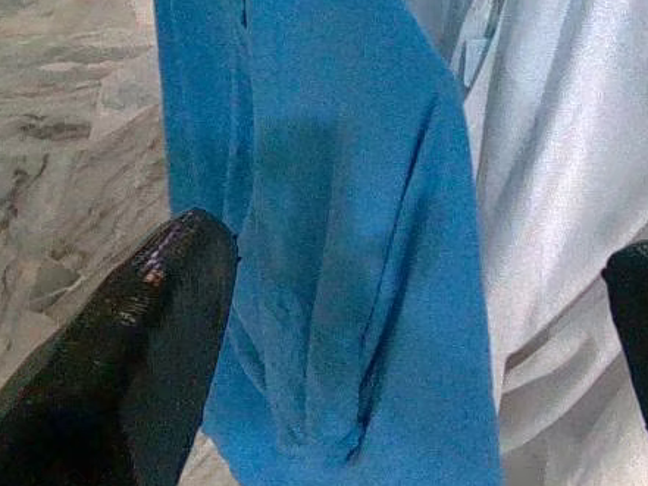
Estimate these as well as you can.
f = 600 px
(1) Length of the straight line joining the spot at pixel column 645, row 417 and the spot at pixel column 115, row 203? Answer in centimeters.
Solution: 116.9
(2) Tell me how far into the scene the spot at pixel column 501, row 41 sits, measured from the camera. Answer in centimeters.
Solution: 30.1
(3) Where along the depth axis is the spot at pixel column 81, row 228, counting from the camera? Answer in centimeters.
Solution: 112.5
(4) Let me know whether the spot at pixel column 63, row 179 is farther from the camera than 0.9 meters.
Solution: yes
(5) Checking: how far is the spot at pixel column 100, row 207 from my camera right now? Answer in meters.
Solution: 1.157
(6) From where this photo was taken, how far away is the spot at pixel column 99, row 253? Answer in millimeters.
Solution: 1082
